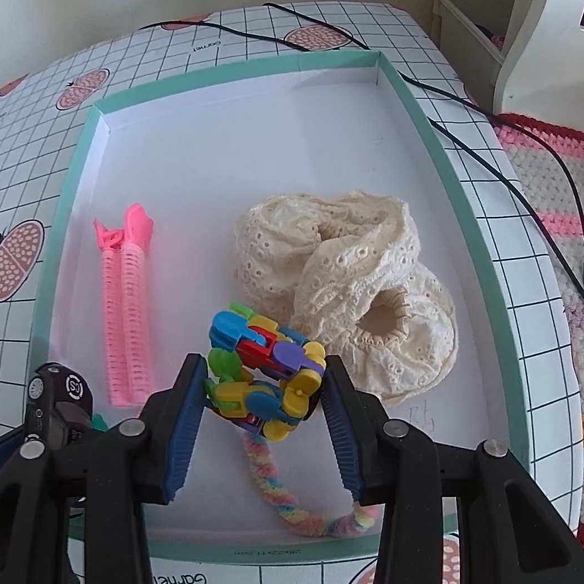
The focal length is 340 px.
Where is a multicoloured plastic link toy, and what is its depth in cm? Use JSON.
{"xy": [248, 338], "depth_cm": 9.9}
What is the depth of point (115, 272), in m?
0.161
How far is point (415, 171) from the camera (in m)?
0.187
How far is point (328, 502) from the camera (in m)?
0.119
